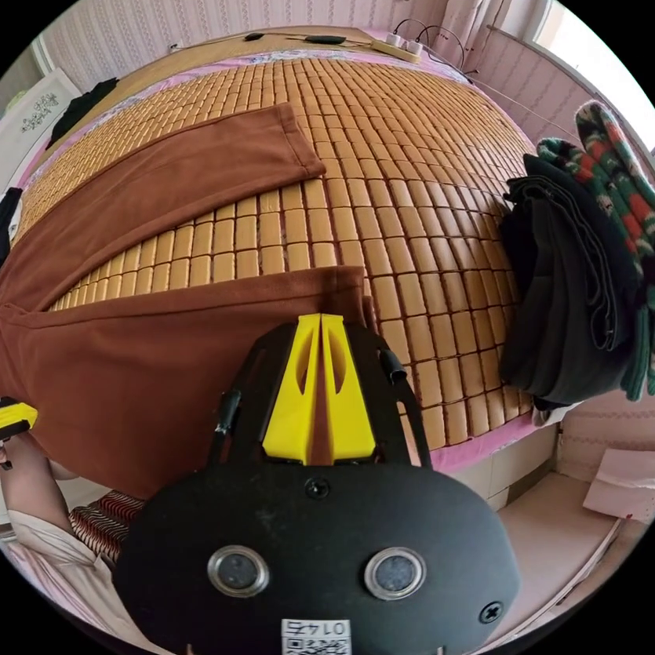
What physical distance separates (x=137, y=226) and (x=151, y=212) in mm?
22

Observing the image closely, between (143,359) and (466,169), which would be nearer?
(143,359)

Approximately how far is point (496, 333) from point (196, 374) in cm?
26.7

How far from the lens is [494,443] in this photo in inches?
6.77

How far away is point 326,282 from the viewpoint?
0.538ft

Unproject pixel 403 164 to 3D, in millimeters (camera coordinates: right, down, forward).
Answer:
(92, -190, 208)

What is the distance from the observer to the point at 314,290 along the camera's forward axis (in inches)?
6.42

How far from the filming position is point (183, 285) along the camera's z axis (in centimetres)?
17.0

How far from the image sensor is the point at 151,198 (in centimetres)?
18.1

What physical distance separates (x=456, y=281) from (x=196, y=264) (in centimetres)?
24.0

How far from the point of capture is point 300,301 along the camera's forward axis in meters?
0.162

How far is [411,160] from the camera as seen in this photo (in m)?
0.213

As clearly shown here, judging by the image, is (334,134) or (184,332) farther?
(334,134)

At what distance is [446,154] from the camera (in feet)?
0.732

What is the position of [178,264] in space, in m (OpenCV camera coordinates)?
(-0.140, -0.057, 0.173)

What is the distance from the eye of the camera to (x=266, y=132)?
0.208 meters

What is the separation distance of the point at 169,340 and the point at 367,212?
0.694ft

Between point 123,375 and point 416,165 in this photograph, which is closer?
point 123,375

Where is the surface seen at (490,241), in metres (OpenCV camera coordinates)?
(0.184, -0.093, 0.197)

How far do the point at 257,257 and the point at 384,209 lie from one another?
131 millimetres

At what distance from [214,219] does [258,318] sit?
120 millimetres
